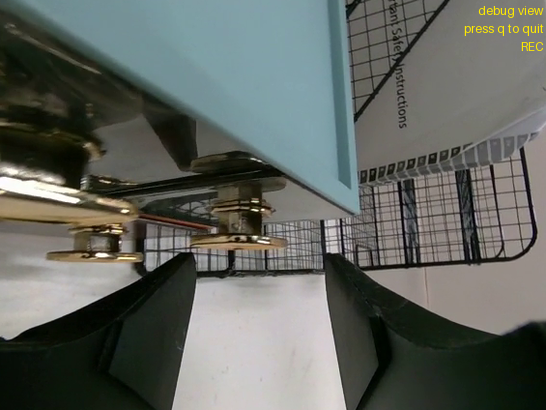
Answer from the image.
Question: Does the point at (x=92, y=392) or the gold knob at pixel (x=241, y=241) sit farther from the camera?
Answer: The gold knob at pixel (x=241, y=241)

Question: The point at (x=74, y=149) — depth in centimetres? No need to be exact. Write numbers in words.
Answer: Seven centimetres

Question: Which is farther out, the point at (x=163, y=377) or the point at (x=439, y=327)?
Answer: The point at (x=163, y=377)

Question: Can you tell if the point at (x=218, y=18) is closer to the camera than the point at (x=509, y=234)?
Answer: Yes

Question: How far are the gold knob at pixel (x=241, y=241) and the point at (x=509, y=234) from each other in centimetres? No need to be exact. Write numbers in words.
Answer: Seventy-one centimetres

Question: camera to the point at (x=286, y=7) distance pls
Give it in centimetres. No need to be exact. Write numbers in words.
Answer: Eleven centimetres

